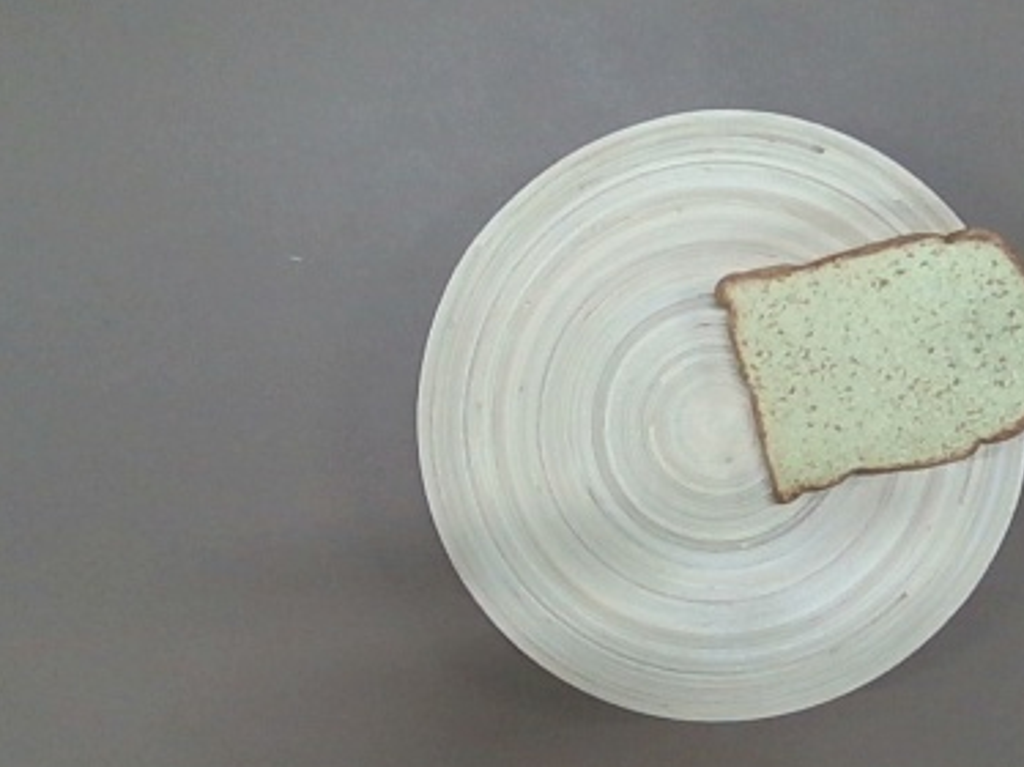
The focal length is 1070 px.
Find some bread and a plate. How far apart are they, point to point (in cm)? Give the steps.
Bread: at (893, 354), depth ≈ 49.9 cm
Plate: at (614, 527), depth ≈ 54.6 cm
Offset across the image ≈ 15.6 cm
Depth offset = 54.6 - 49.9 = 4.7 cm
Straight-line distance = √(offset across the image² + depth offset²) = √(15.6² + 4.7²) = 16.3 cm
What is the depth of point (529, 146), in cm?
52.9
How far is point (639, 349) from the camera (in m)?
0.53
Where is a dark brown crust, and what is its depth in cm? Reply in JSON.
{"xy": [967, 234], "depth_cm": 47.7}
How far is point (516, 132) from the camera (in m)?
0.53
